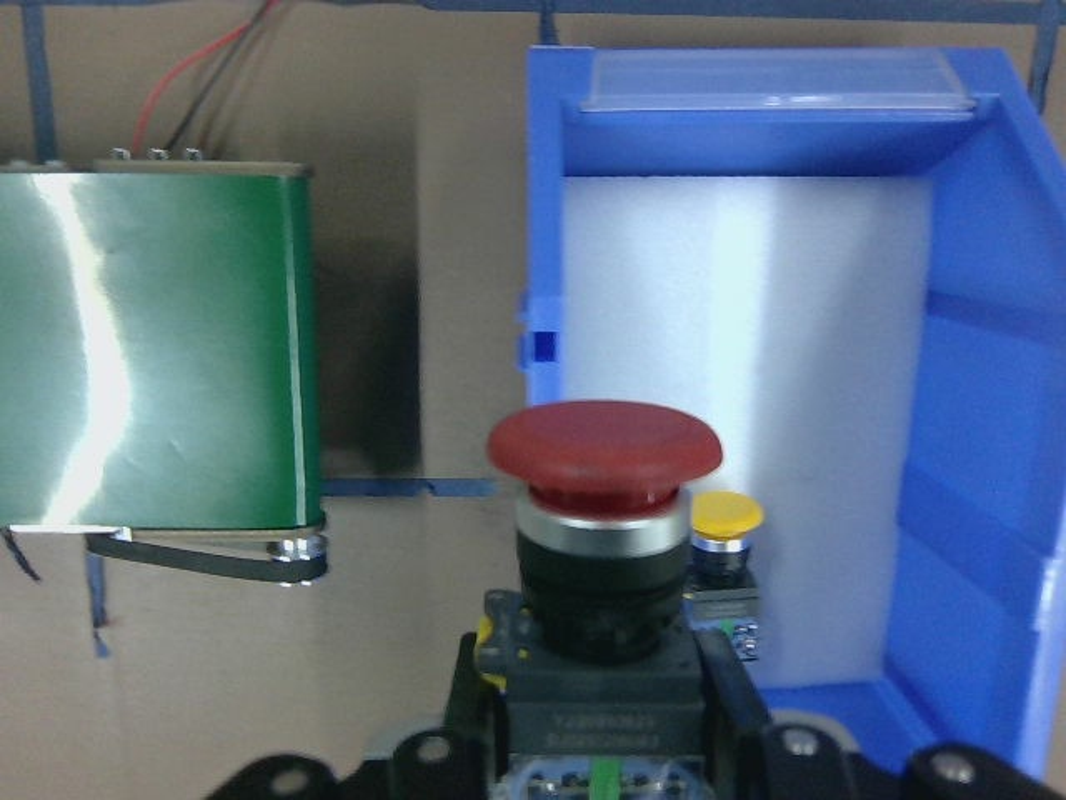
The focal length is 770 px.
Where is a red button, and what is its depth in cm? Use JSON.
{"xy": [590, 457], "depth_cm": 12.9}
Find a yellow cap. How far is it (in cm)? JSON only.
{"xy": [723, 515], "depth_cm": 36.3}
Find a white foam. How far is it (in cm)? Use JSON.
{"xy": [753, 304], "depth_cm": 36.3}
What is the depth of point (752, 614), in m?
0.363
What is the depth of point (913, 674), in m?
0.380
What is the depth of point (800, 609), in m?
0.399
